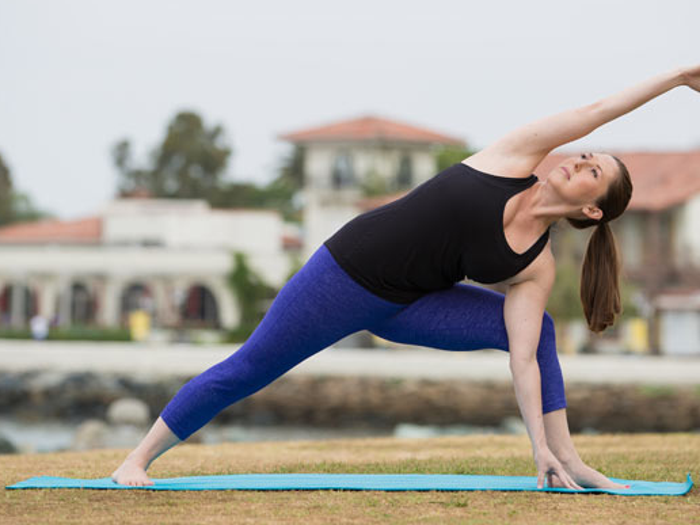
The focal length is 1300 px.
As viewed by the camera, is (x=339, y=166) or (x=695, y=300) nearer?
(x=695, y=300)

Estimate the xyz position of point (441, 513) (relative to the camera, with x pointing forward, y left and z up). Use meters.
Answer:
(4.99, -0.35, -0.96)

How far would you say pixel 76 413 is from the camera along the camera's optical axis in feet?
115

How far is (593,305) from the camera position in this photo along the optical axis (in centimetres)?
581

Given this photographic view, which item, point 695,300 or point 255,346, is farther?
point 695,300

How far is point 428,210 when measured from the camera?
5327 millimetres

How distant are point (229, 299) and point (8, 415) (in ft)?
57.6

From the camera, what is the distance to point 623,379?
3168 cm

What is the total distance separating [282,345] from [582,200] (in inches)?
54.8

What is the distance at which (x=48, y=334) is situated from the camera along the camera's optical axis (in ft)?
158

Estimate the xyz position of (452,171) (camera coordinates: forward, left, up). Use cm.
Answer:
(546, -43, 38)

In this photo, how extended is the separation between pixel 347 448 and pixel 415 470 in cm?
203

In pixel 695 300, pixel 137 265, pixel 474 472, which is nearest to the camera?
pixel 474 472

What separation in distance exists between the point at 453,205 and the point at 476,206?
94 mm

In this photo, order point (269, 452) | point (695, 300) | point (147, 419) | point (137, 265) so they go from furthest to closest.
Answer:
point (137, 265)
point (695, 300)
point (147, 419)
point (269, 452)

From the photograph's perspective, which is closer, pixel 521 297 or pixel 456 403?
pixel 521 297

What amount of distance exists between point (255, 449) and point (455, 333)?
11.4ft

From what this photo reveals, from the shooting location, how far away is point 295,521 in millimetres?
4816

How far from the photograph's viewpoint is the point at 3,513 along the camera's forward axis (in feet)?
16.6

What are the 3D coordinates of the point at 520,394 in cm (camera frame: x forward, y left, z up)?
(546, -71, -55)

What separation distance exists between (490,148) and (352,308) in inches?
35.4

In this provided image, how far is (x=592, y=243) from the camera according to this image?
5762 millimetres

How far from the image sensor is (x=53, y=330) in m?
49.2
